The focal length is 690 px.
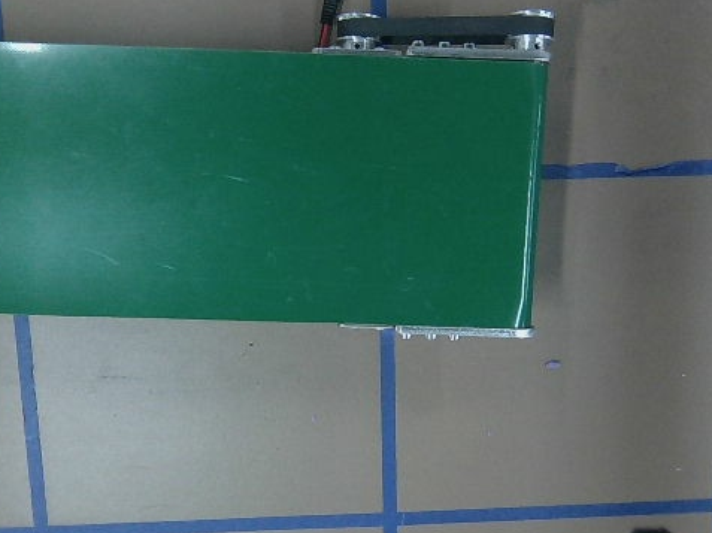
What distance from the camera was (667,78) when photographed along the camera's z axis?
454 mm

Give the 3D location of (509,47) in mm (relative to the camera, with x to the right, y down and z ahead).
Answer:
(86, -123, 389)

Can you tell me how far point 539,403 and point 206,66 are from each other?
0.309 meters

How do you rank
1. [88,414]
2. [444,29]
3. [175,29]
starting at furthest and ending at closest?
[88,414] → [175,29] → [444,29]

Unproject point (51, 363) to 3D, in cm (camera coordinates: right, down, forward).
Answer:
(-20.6, 6.6, 47.0)

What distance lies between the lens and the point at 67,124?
1.272ft

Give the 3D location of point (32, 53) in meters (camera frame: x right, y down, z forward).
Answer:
(-0.177, -0.116, 0.383)

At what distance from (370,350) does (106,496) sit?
21.2cm

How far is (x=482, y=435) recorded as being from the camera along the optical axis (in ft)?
1.575

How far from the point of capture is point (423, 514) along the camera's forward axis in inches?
19.14

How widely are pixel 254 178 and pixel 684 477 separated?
368mm

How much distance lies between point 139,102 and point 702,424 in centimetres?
42.9

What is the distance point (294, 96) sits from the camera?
0.385 meters

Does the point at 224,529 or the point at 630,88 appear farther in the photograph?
the point at 224,529

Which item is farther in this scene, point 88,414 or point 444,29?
point 88,414

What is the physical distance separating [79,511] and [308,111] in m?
0.323

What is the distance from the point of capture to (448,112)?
386mm

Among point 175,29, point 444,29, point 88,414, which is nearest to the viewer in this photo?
point 444,29

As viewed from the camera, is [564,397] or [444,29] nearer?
[444,29]

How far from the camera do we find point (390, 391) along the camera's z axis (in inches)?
18.72

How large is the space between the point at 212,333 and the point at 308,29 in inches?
8.25

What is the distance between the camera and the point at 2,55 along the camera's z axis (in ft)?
1.257

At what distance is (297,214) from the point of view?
15.46 inches
